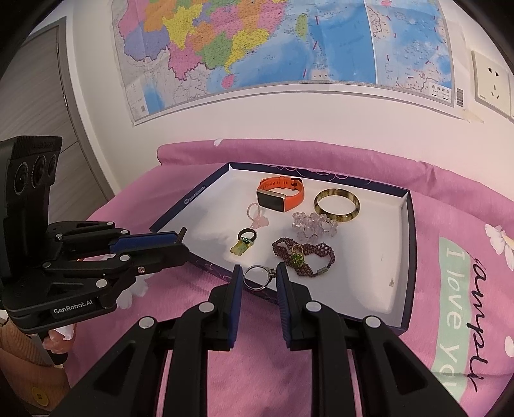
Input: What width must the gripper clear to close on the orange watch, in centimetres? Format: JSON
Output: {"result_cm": 6.2}
